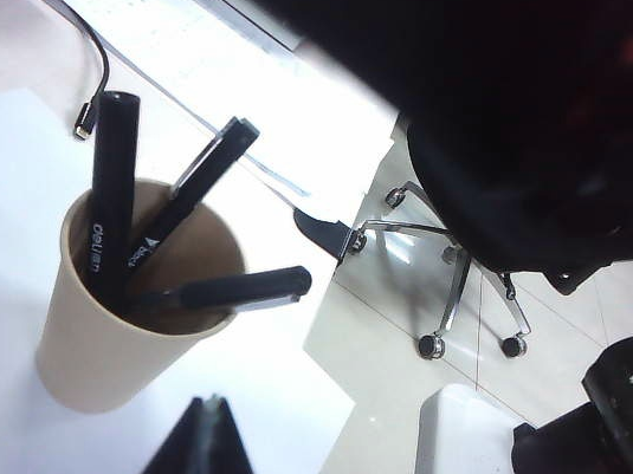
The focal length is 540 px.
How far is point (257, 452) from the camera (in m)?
0.274
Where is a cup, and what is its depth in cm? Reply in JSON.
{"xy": [97, 358], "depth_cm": 20.2}
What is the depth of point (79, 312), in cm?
18.9
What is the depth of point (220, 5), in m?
0.590
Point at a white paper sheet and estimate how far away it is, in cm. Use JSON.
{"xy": [323, 140], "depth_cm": 50.8}
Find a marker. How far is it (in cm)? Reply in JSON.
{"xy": [114, 184], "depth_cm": 19.6}
